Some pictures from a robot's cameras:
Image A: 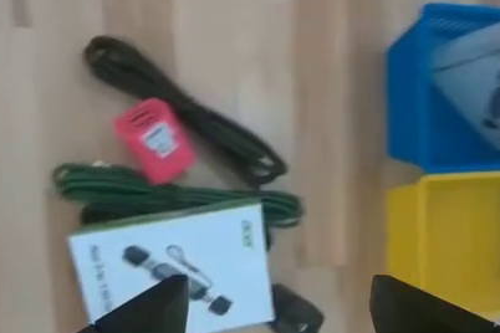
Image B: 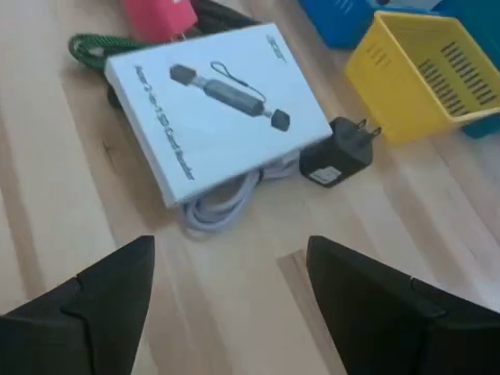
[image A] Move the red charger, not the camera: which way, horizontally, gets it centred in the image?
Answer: right
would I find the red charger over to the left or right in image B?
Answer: left
